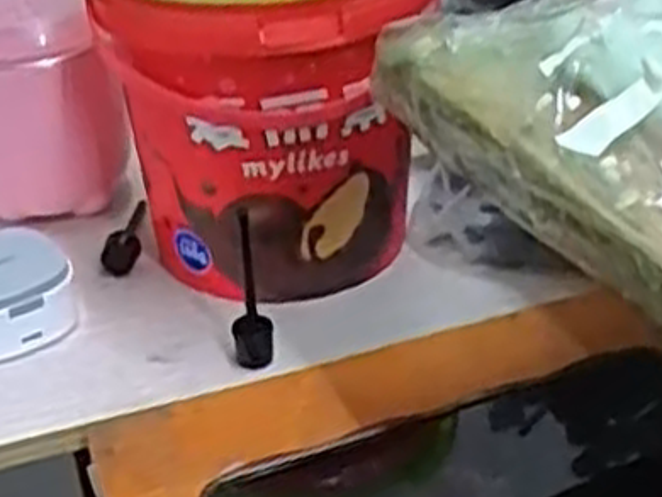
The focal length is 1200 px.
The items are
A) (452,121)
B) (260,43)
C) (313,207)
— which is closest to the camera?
(452,121)

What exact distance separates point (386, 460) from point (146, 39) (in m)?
0.210

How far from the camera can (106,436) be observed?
1.344ft

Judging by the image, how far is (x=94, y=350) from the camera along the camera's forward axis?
0.457m

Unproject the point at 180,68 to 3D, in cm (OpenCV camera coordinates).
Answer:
(-5.3, -6.4, 42.1)

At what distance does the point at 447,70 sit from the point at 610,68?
0.050 meters

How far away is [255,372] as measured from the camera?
17.36 inches

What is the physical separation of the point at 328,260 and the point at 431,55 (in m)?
0.154

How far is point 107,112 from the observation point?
20.22 inches

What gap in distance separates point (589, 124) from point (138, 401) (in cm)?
21.1

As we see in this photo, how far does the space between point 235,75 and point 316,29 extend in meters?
0.033

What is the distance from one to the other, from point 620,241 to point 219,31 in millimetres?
195

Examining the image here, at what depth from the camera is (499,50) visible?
32.9 cm

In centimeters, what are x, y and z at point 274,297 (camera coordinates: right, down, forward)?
(-2.3, 2.0, 47.6)

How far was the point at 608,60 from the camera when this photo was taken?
0.972 ft

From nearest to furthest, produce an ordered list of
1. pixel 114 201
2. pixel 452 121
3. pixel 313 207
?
pixel 452 121 → pixel 313 207 → pixel 114 201

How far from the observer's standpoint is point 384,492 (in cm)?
53.6

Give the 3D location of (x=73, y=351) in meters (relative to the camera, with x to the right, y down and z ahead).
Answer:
(-0.099, 0.040, 0.458)

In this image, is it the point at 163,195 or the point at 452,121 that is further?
the point at 163,195

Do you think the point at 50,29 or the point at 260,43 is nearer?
the point at 260,43

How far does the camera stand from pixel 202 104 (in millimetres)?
429

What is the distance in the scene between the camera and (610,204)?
26.4 cm

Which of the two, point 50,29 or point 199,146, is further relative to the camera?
point 50,29
